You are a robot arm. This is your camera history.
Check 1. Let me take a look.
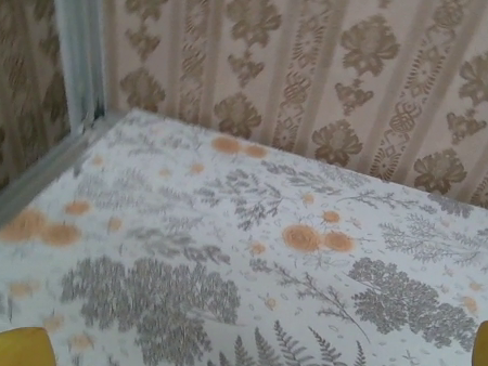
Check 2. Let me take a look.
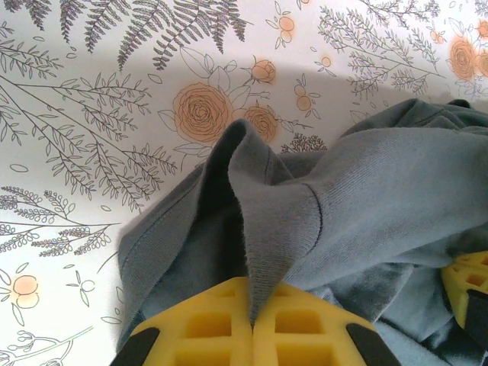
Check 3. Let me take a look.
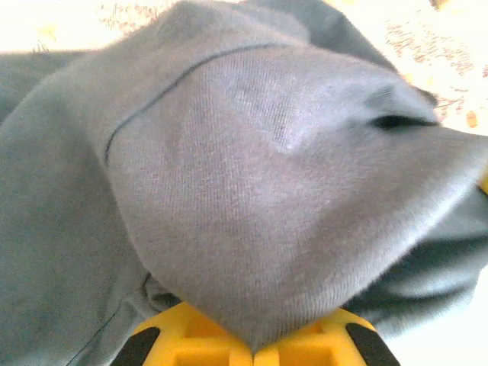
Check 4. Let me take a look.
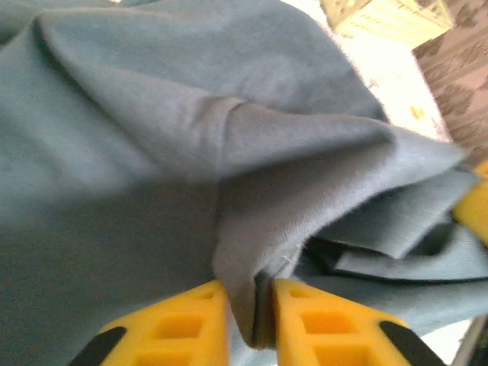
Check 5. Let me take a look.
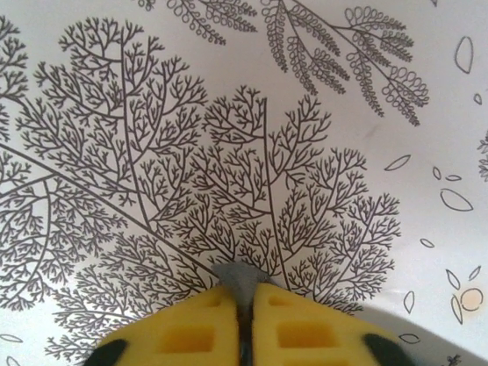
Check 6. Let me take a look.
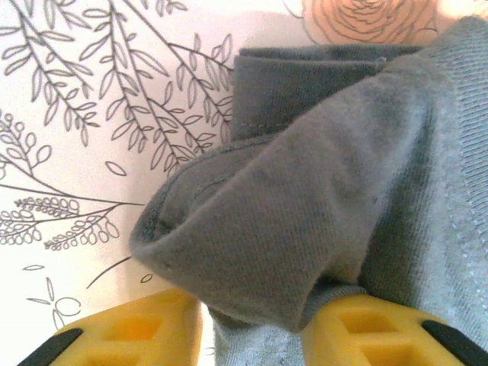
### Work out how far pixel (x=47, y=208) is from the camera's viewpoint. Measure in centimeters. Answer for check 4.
13.3

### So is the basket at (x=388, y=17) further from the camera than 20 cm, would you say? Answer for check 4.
yes

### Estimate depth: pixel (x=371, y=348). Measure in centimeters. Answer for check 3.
5.6

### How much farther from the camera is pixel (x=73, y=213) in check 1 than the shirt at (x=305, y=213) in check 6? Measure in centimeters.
35.5

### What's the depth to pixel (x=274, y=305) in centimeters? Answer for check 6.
7.8

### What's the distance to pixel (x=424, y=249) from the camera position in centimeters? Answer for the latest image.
8.4

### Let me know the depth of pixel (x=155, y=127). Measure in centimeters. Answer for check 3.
7.9

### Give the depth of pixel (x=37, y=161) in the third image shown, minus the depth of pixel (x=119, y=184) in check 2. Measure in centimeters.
-4.7

